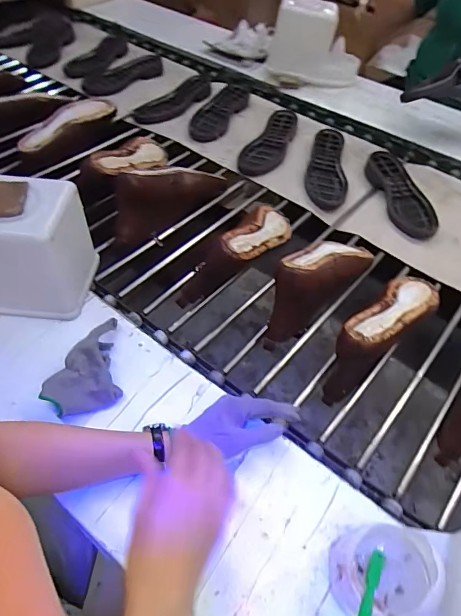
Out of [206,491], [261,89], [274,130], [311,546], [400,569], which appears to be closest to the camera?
[206,491]

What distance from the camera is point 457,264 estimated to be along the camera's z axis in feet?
2.696

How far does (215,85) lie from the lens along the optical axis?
1236mm

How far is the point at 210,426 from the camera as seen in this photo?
0.502 metres

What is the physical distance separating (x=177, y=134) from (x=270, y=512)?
0.892 m

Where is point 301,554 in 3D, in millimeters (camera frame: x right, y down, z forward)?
(78, 273, 477)

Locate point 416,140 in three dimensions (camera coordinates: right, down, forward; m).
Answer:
(0.468, -0.421, 1.087)

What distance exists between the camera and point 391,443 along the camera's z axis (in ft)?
2.521

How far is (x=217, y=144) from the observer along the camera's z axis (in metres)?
1.061

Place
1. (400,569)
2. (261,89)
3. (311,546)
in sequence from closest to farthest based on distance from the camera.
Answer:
1. (400,569)
2. (311,546)
3. (261,89)

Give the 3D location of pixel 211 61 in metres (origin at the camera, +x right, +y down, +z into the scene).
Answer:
(-0.055, -0.731, 1.280)

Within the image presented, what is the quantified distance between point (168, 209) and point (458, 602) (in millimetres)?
715

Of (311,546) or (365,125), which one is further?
(365,125)

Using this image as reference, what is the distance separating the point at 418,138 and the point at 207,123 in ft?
1.750

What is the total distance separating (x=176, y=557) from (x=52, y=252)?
43.4 centimetres

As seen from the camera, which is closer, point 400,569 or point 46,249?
point 400,569

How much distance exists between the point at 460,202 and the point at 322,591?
2.766 ft

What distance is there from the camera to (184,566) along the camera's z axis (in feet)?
1.075

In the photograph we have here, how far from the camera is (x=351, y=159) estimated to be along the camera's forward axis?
1097mm

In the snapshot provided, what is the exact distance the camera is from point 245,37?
1.305m

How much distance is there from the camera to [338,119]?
3.713 feet

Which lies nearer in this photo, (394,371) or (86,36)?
(394,371)

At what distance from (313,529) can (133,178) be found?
631mm
